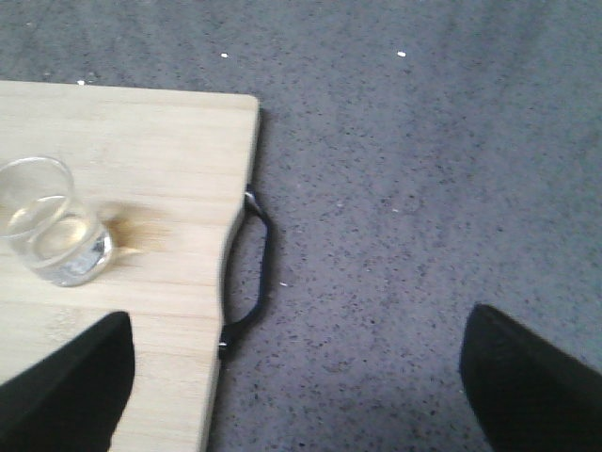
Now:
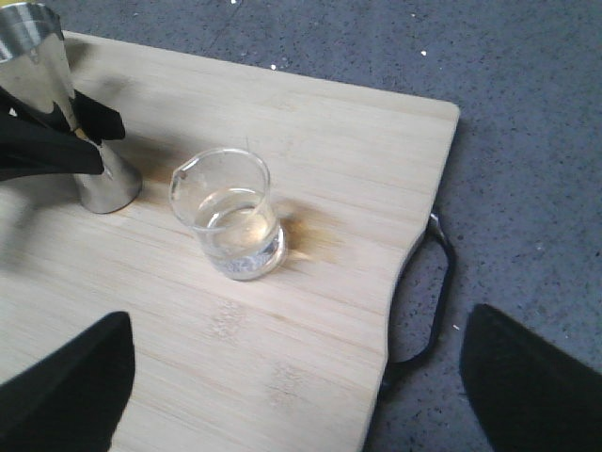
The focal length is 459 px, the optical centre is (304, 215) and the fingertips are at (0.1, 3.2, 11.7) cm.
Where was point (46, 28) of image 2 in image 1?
out of view
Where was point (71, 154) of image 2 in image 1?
out of view
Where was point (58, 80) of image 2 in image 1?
out of view
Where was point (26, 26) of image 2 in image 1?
out of view
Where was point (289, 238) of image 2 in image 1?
[116, 237]
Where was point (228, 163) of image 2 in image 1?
[28, 173]
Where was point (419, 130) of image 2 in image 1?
[226, 122]
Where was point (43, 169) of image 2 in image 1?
out of view
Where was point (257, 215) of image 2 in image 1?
[76, 220]
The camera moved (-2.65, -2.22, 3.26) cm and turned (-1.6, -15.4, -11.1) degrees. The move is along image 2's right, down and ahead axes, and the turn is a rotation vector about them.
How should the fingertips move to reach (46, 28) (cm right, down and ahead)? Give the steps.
Same point in image 1: out of view, so can't triangulate
Estimated depth ≈ 22.2 cm
Right of the camera ≈ -12.3 cm
Down from the camera ≈ -8.9 cm
From the fingertips = (right, down, depth) - fingertips = (-12.3, -8.9, 22.2) - (0.1, 3.2, 11.7) = (-12.4, -12.1, 10.5) cm
Between the fingers? no
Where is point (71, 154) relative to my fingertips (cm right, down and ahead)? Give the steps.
Same point in image 1: out of view, so can't triangulate
Estimated depth ≈ 24.7 cm
Right of the camera ≈ -12.4 cm
Down from the camera ≈ -3.2 cm
From the fingertips = (right, down, depth) - fingertips = (-12.4, -3.2, 24.7) - (0.1, 3.2, 11.7) = (-12.5, -6.4, 13.0) cm
Between the fingers? no
